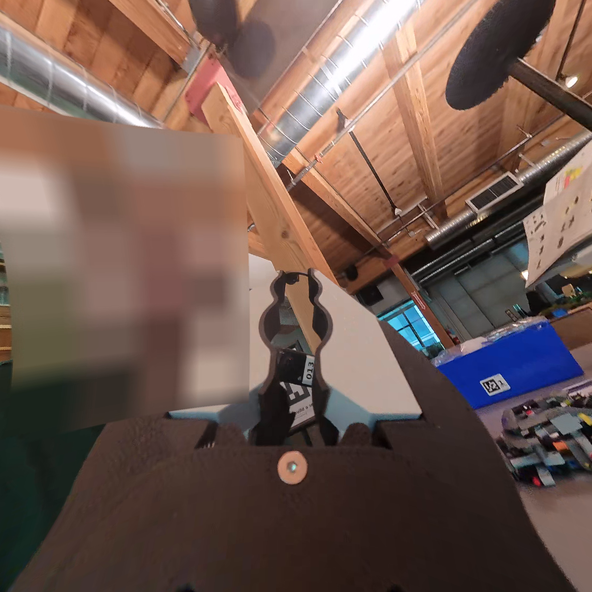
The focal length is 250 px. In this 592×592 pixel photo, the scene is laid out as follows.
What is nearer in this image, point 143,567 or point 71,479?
point 143,567

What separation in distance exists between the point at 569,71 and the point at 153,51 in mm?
5195

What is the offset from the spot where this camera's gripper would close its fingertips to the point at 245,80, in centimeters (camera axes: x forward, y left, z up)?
(119.3, 27.2, 115.2)

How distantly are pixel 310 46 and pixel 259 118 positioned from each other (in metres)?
0.69

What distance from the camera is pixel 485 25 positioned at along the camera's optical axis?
91.5 centimetres

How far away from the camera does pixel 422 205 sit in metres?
4.78

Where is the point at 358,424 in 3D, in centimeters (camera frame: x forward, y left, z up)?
(6.0, -1.5, -3.1)

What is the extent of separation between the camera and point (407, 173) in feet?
12.73

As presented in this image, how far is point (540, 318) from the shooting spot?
50.0 centimetres

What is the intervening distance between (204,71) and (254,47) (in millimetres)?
407

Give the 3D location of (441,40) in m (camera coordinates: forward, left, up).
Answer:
(2.402, -1.403, 2.474)

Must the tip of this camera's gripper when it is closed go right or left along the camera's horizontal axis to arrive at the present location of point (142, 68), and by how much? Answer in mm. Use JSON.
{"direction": "left", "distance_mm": 1108}

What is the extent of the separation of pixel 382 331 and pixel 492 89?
65.15 inches

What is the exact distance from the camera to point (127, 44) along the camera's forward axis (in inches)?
65.85

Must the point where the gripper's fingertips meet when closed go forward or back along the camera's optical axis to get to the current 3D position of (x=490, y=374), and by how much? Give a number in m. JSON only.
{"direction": "forward", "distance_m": 0.351}

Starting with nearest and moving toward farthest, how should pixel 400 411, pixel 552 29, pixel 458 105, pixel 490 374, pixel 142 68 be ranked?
1. pixel 400 411
2. pixel 490 374
3. pixel 458 105
4. pixel 142 68
5. pixel 552 29

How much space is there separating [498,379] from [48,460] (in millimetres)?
694

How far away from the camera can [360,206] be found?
163.36 inches

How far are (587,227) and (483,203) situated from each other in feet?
15.59

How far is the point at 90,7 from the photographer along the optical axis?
1490 millimetres

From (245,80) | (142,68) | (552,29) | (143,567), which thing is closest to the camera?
(143,567)

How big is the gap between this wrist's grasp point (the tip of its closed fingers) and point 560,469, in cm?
30.3

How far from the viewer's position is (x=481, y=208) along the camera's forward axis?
4.11 m

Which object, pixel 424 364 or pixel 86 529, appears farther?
pixel 424 364

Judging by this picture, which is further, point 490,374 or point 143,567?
point 490,374

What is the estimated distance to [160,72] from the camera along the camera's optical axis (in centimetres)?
183.7

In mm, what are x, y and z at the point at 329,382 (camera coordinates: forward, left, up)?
(71, -10, -25)
